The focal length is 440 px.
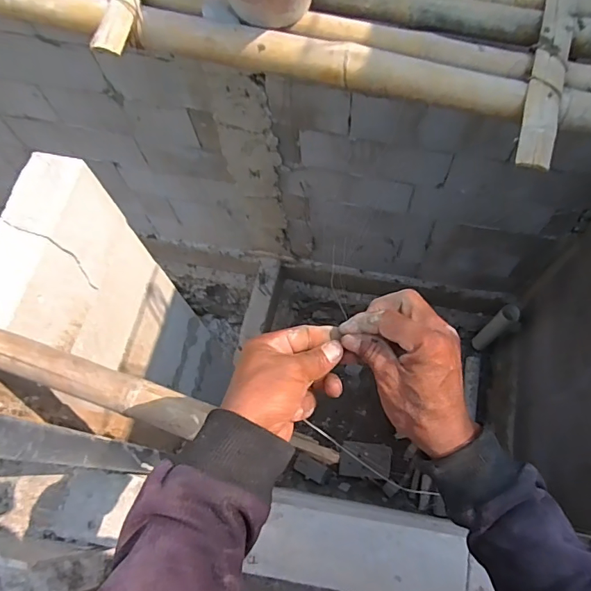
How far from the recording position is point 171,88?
1836mm

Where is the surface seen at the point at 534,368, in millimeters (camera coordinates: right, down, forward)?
(1283, 394, 2204)

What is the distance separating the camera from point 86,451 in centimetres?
53.4

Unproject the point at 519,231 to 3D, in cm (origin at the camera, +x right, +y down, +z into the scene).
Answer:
(108.2, -30.1, 204.8)

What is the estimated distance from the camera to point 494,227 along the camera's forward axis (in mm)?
2075

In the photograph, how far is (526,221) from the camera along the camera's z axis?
1982 millimetres

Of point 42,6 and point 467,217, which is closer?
point 42,6

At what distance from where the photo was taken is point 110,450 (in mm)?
587

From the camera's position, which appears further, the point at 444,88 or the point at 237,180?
the point at 237,180

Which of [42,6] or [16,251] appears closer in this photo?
[16,251]

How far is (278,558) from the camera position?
620mm

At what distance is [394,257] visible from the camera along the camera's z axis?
2.505 meters

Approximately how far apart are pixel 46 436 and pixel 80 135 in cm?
213.1

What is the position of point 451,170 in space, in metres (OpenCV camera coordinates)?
(0.650, -0.507, 1.813)

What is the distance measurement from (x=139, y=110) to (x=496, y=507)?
2.050m

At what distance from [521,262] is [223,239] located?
5.591 feet

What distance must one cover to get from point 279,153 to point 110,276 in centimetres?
108.1

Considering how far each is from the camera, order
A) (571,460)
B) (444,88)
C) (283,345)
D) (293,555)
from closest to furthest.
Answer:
1. (283,345)
2. (293,555)
3. (444,88)
4. (571,460)

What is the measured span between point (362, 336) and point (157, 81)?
1769 mm

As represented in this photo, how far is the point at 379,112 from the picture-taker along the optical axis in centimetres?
167.2

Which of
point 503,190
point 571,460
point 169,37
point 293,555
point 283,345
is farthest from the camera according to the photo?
point 503,190

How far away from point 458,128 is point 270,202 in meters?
1.011

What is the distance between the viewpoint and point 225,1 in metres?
0.909
